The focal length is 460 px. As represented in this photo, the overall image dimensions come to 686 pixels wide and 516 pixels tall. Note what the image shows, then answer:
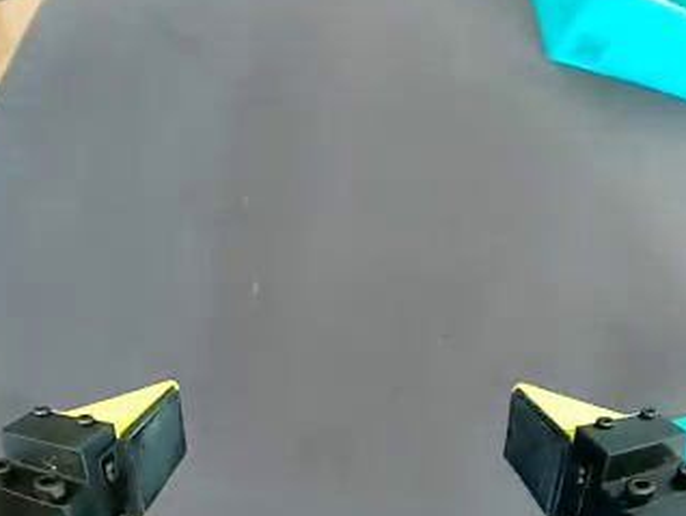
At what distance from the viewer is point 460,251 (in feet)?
1.26

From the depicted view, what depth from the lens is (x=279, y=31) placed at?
0.43m

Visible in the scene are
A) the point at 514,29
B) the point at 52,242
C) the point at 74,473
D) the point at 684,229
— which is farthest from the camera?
the point at 514,29

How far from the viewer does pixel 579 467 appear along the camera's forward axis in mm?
75

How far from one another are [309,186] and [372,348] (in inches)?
5.77

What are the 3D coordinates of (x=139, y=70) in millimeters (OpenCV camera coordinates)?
(-212, -191, 407)

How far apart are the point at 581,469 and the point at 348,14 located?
1.596 feet

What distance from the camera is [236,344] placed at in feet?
1.14

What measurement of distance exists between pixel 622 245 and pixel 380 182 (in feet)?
0.84

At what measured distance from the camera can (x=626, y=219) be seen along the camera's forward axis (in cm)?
40.9

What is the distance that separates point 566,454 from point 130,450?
91 millimetres

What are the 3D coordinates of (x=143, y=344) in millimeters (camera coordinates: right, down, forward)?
(-161, 72, 339)

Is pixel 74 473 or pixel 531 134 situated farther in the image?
pixel 531 134

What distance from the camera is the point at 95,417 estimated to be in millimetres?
84

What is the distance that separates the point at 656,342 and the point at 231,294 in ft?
1.35

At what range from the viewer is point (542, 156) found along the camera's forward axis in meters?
0.42

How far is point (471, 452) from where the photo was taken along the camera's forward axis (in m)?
0.34

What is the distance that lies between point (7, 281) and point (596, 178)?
59.2cm

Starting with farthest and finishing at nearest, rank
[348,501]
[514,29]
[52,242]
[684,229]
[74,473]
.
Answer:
[514,29]
[684,229]
[52,242]
[348,501]
[74,473]

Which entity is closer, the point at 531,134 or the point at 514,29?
the point at 531,134

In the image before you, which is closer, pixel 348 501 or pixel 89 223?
pixel 348 501

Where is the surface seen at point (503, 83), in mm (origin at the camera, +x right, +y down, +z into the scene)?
(173, -185, 439)

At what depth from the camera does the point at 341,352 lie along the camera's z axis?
35.3 centimetres
